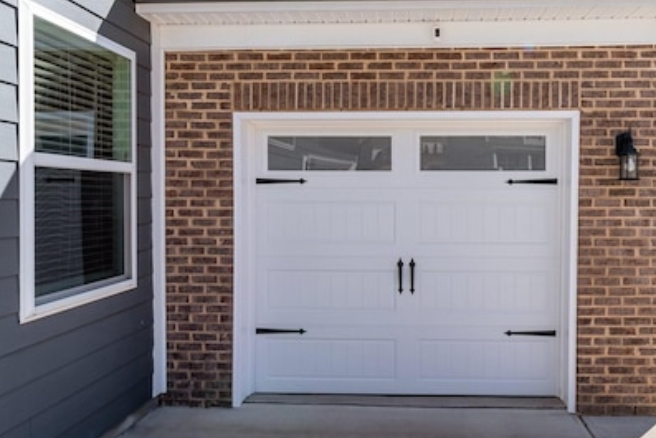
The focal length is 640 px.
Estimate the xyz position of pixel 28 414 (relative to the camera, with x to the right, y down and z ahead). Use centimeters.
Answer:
(-143, 94, 326)

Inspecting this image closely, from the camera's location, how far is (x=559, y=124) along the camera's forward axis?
4.46m

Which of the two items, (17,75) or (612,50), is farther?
(612,50)

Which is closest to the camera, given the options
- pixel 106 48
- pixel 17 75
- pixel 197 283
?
pixel 17 75

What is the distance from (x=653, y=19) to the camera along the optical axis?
13.7 feet

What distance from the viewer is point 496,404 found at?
4.52 m

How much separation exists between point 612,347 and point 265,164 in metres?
2.83

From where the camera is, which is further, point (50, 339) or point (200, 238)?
point (200, 238)

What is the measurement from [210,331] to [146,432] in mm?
795

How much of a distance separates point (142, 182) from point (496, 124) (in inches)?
97.5

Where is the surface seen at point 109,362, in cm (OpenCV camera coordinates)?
(-131, 87, 406)

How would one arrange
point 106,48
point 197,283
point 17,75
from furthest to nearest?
point 197,283 > point 106,48 > point 17,75

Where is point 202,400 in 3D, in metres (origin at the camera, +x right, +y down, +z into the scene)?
(-0.89, 1.31, 4.72)

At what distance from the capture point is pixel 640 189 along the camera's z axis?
167 inches

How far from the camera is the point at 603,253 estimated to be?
429 cm

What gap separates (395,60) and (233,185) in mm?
1444

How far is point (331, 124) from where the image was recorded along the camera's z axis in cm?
473

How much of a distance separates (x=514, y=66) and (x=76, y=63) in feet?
8.99

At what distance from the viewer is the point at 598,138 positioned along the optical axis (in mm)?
4282

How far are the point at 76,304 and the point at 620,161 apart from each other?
350 centimetres

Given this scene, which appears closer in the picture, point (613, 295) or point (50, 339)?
point (50, 339)

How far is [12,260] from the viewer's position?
10.2ft

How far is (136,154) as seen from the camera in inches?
172
